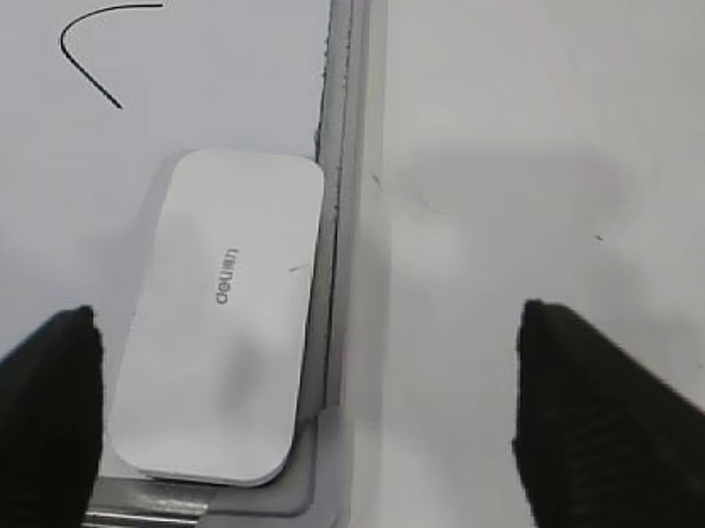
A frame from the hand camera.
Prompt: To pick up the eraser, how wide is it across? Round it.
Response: 6cm

